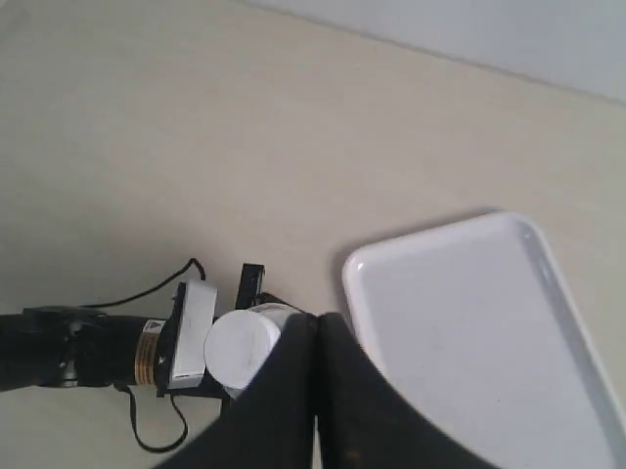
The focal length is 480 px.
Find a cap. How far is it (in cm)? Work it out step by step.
Position in the image: (242, 349)
Opposite edges: (215, 378), (259, 312)
Apparent size = √((259 − 215)² + (378 − 312)²) = 79 px
Actual size ≈ 4.3 cm
Distance = focal length × actual size / apparent size = 480 × 4.3 / 79 = 26.1 cm
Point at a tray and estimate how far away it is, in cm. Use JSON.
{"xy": [469, 332], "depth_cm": 45.3}
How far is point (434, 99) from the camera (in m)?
0.552
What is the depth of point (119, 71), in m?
0.647
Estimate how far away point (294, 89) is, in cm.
58.7
